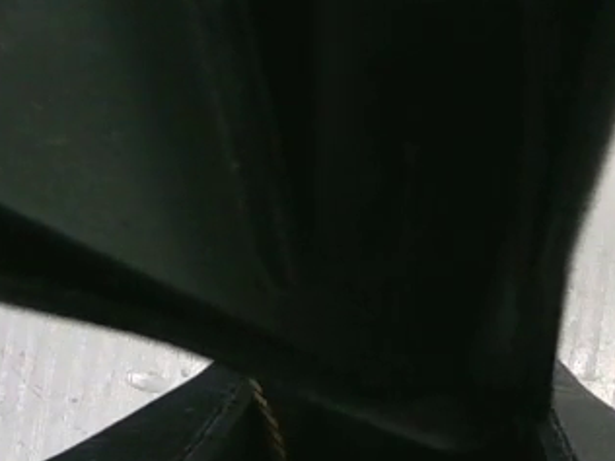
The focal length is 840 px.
What's the distance from my viewpoint to the surface at [121, 306]? Use inches.
Answer:
2.5 inches
Between the surface at [378, 98] and the surface at [322, 119], what's the distance? Use inches.
Answer:
0.2 inches
How far into the scene is the surface at [390, 162], counting from the camera? Use inches.
Answer:
2.6 inches
Where along the depth axis is the surface at [481, 238], counting from the camera? Use inches.
Answer:
2.8 inches
I want to know how far the surface at [555, 131] is from the camera. Use inches.
Answer:
2.4 inches
in the picture how much farther away the surface at [604, 232] is than the surface at [378, 98]
Use inches.
Answer:
3.6 inches
